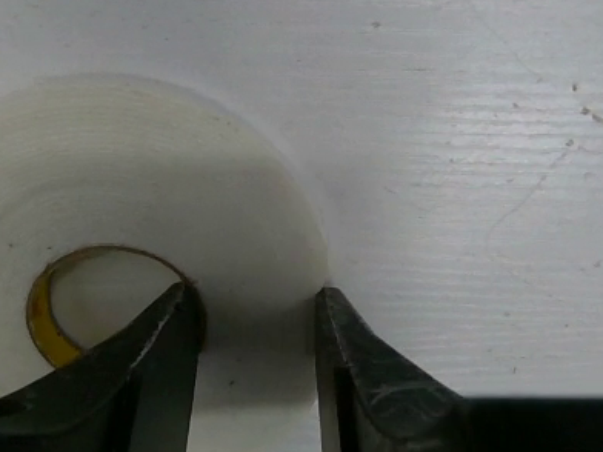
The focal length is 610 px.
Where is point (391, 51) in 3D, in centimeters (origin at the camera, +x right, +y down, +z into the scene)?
(1.9, -3.6, 12.6)

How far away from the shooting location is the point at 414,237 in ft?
0.471

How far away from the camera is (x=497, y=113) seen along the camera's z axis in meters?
0.132

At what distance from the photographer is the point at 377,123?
0.132m

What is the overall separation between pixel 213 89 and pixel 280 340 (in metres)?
0.065

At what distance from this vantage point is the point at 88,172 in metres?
0.134

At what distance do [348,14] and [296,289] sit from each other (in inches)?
2.53

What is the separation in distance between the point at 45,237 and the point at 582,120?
0.406ft

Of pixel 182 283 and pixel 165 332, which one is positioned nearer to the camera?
pixel 165 332

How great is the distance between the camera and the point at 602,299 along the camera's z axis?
151 mm

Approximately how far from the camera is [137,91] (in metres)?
0.128

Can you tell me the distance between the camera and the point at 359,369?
0.091m

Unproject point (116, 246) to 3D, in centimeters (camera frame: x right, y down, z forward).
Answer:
(-4.4, 0.5, 14.1)

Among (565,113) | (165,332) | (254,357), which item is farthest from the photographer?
(254,357)

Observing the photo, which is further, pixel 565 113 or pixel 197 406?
pixel 197 406

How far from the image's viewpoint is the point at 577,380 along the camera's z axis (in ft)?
0.529

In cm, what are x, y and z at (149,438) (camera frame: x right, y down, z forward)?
(-2.5, 3.5, 9.8)

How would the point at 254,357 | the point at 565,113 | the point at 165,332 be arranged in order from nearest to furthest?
the point at 165,332 → the point at 565,113 → the point at 254,357

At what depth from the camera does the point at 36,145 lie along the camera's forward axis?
132 millimetres

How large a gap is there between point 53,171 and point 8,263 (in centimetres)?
2.7

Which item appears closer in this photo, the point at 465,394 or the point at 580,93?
the point at 580,93

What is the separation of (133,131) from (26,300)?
52mm

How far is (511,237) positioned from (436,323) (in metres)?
0.029
